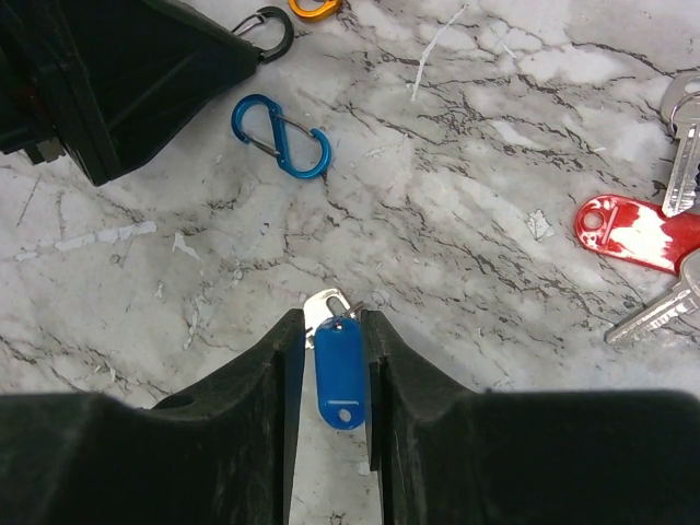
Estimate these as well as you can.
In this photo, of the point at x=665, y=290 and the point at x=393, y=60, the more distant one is the point at x=393, y=60.
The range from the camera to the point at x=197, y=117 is 20.3 cm.
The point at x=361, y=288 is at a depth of 18.3 cm.
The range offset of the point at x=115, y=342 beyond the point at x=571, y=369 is 5.2 cm.
